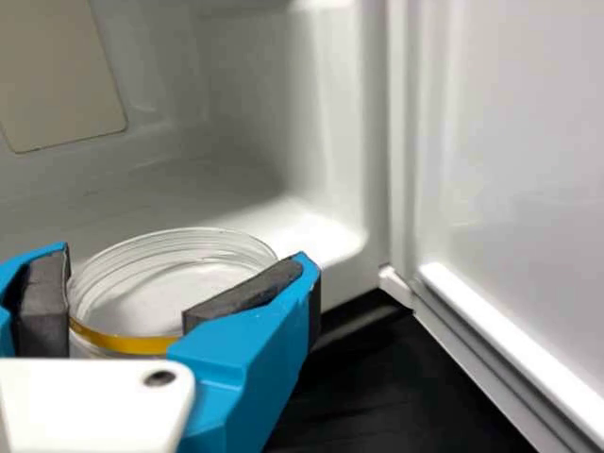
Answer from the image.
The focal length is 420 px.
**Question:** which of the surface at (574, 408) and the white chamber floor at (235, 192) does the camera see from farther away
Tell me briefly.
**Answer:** the white chamber floor at (235, 192)

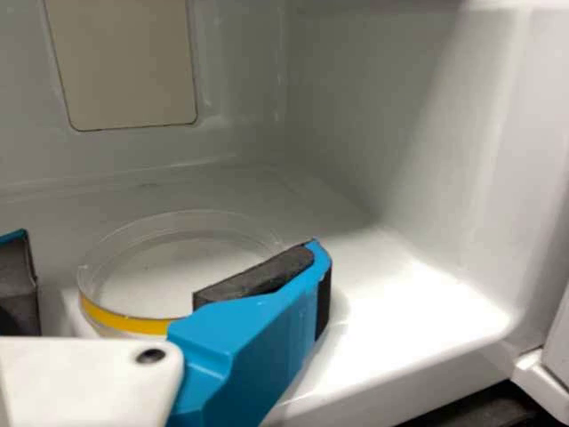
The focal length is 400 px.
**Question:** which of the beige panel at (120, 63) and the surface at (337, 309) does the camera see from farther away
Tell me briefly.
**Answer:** the beige panel at (120, 63)

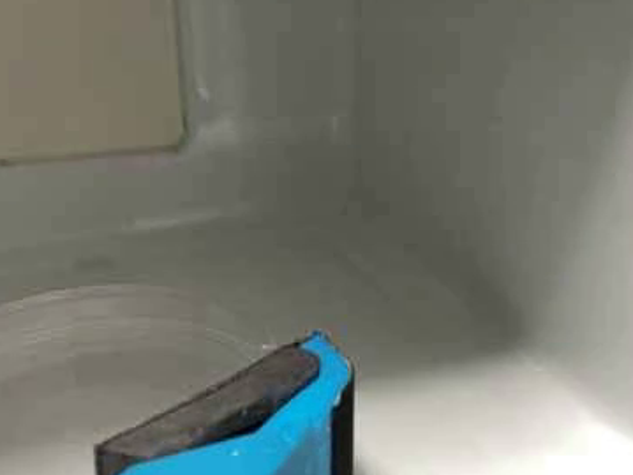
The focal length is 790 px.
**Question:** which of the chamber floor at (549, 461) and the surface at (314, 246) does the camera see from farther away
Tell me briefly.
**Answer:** the surface at (314, 246)

